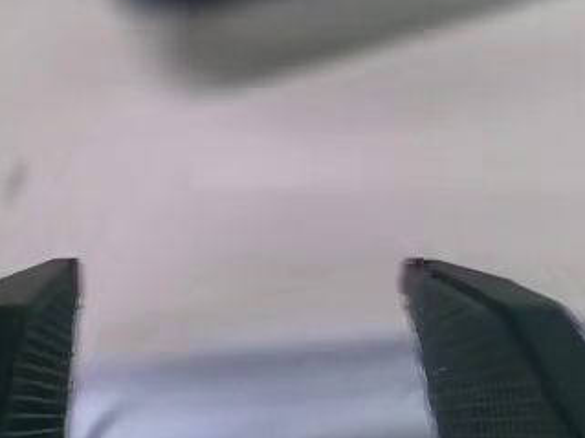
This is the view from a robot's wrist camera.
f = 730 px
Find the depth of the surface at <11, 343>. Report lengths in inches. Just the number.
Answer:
2.7
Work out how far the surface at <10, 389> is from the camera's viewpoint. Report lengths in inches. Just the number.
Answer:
2.5
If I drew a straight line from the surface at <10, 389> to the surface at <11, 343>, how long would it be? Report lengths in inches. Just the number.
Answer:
0.2
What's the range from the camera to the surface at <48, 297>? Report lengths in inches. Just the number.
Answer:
3.1
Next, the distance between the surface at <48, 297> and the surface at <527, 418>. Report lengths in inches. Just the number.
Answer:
2.0
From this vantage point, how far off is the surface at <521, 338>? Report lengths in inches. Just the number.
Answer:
3.0
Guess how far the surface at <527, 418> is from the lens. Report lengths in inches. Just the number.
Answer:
2.8
